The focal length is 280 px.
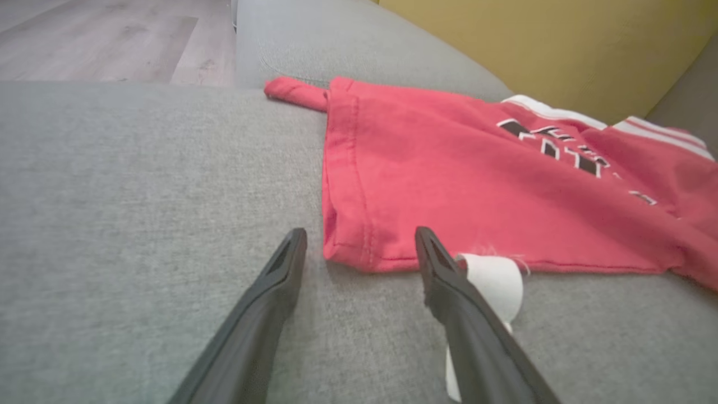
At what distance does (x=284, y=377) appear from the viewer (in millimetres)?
80

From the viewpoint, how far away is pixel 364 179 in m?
0.15

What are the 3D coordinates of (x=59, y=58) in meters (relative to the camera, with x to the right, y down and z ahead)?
(-1.100, -0.574, 0.926)

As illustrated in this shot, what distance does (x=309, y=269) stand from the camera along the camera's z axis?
10.7 cm

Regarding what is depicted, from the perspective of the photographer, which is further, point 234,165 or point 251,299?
point 234,165

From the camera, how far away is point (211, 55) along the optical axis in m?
1.26

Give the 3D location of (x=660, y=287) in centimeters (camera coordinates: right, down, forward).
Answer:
(17.5, 4.2, 15.0)

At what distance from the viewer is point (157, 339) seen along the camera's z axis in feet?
0.26

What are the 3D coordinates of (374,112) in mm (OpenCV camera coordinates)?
(10, -66, 177)

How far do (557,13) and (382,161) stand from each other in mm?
666

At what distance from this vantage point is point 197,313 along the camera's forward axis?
8.6cm

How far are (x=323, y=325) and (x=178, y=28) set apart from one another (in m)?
1.97

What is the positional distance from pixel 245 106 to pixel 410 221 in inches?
5.75

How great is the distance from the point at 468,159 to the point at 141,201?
0.577ft

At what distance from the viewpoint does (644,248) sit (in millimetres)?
157

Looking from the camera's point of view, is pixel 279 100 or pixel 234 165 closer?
pixel 234 165

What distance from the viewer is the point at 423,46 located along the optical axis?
2.086 ft

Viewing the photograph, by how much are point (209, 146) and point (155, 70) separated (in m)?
1.23

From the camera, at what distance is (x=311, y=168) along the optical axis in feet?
0.51

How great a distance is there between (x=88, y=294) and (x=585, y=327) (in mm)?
191

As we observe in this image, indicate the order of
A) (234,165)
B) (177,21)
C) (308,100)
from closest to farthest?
(234,165) < (308,100) < (177,21)

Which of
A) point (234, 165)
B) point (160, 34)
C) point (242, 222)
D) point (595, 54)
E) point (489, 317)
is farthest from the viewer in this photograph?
point (160, 34)

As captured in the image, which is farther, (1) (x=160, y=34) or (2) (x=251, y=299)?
(1) (x=160, y=34)
